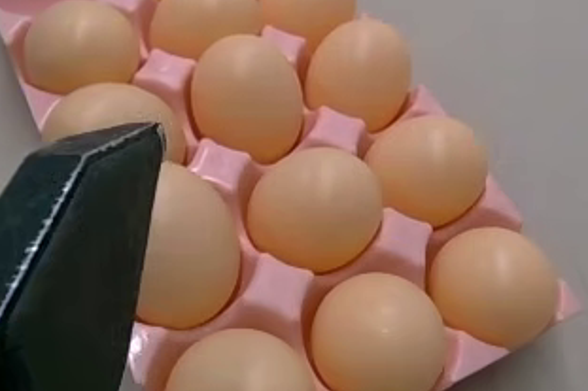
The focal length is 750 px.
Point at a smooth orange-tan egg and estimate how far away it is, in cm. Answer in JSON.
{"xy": [242, 376], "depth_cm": 19.5}
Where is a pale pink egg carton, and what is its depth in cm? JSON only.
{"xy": [275, 299], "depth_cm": 21.9}
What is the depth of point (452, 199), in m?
0.255
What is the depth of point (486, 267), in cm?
23.2
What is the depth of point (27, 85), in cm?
26.5
